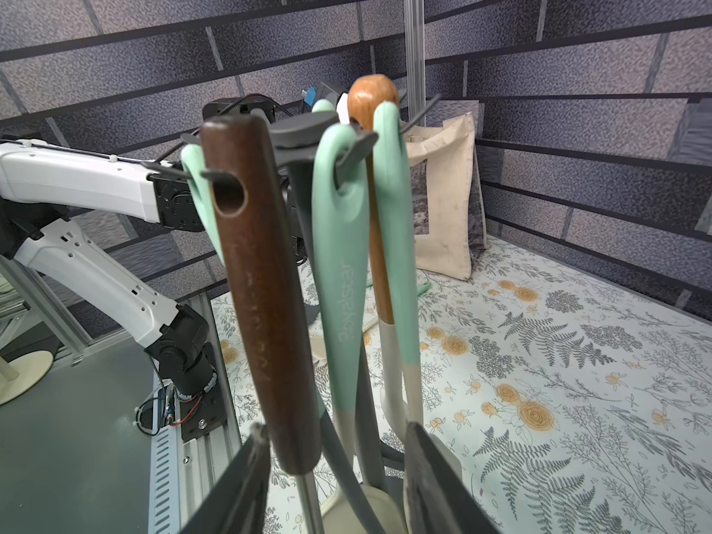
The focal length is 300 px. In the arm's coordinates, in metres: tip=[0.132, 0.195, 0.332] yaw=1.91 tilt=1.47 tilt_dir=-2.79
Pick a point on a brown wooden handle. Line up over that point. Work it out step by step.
Brown wooden handle: pixel (235, 138)
Spot straight below the gripper: below the picture
Gap right in the picture: about -0.010 m
Gap up in the picture: about 0.023 m
Picture right, in the arm's axes = (cos(yaw), sin(yaw)) = (cos(1.91), sin(1.91)) = (-0.333, 0.943)
Picture up, in the arm's axes = (-sin(yaw), cos(yaw)) = (-0.943, -0.333)
Move = gap right * picture right + gap up * picture up = -0.010 * (-0.333, 0.943) + 0.023 * (-0.943, -0.333) = (-0.018, -0.017) m
New position = tip + move = (0.132, 0.195) + (-0.018, -0.017) = (0.114, 0.178) m
Length of the move = sqrt((-0.018)^2 + (-0.017)^2) = 0.025 m
Lined up already (within 0.02 m)? 0.025 >= 0.02, so no
